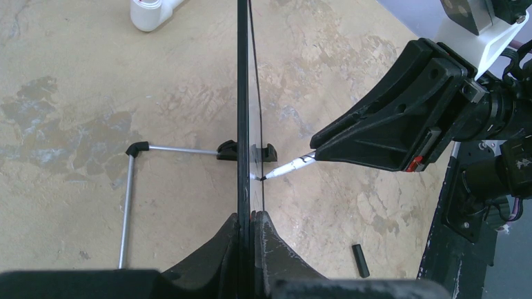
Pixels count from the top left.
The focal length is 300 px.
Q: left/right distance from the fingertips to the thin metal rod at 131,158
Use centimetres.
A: 13.9 cm to the left
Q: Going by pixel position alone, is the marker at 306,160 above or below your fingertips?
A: above
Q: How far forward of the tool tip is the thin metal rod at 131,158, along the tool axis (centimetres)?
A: 14.2 cm
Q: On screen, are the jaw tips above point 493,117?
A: no
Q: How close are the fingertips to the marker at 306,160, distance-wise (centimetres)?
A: 13.7 cm
